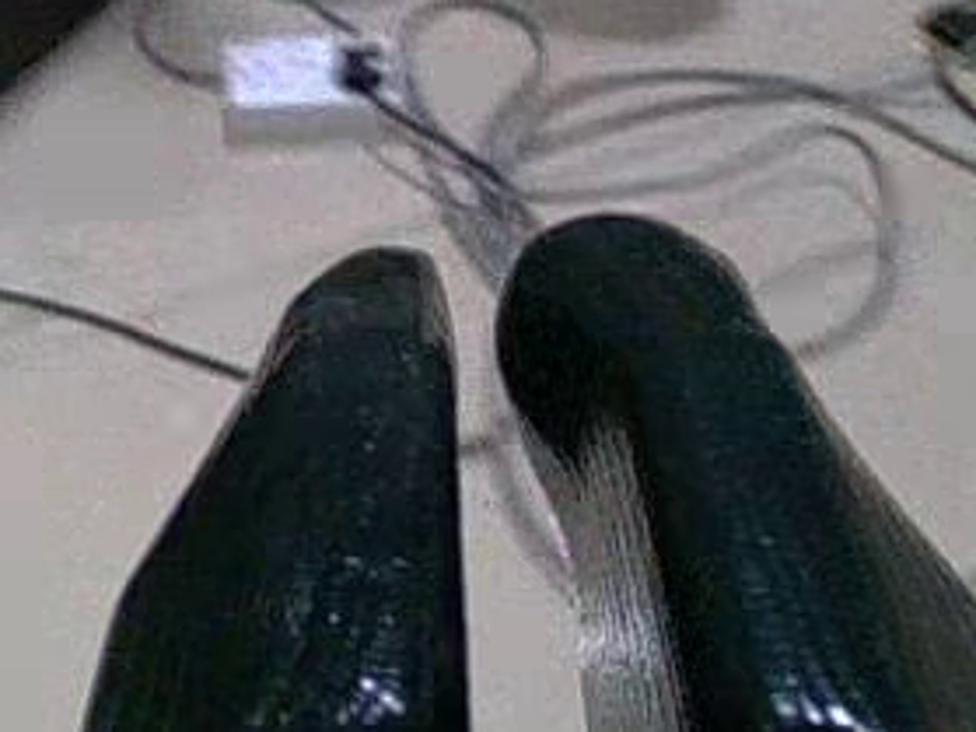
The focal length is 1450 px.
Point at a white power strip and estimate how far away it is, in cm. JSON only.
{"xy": [288, 85], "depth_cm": 111.6}
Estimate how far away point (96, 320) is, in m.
0.99
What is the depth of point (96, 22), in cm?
121.3
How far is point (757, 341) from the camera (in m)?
0.08
